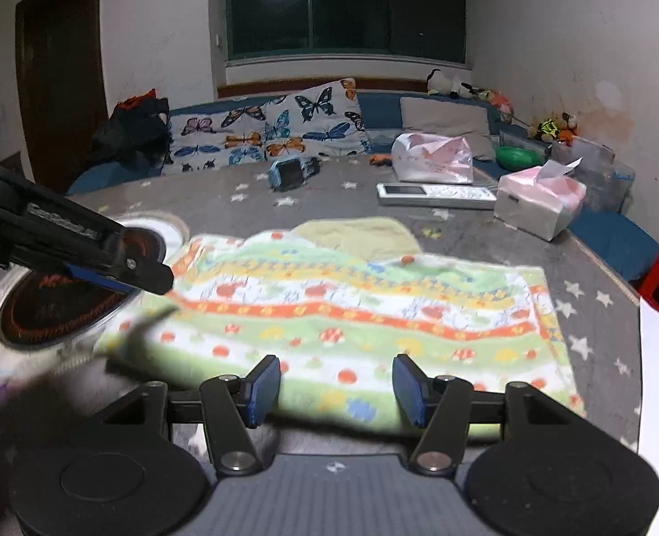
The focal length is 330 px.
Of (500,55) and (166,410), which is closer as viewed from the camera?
(166,410)

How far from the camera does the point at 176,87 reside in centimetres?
177.5

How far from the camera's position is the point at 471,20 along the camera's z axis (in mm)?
2170

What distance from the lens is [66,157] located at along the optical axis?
1.841 metres

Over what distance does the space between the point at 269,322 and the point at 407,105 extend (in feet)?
6.612

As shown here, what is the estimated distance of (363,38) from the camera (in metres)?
2.342

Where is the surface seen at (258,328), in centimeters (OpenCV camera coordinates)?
(-4.2, 3.5, 19.3)

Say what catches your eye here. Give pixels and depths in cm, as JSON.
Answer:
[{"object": "grey table", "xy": [227, 214], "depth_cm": 39.6}, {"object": "beige cloth", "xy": [358, 237], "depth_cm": 29.6}, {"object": "patterned cloth", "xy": [358, 303], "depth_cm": 20.9}]

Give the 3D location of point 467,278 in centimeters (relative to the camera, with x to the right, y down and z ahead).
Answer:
(10.8, 0.7, 24.7)

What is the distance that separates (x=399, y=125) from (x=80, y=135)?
2246 millimetres

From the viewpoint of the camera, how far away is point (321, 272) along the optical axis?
0.770ft

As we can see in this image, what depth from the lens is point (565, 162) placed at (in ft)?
4.254

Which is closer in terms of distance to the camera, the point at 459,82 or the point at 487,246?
the point at 487,246

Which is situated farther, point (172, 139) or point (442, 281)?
point (172, 139)

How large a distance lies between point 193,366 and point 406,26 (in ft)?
10.227

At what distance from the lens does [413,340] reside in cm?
18.4

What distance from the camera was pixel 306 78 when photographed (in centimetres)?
212.1

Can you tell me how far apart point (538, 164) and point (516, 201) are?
1.597 metres
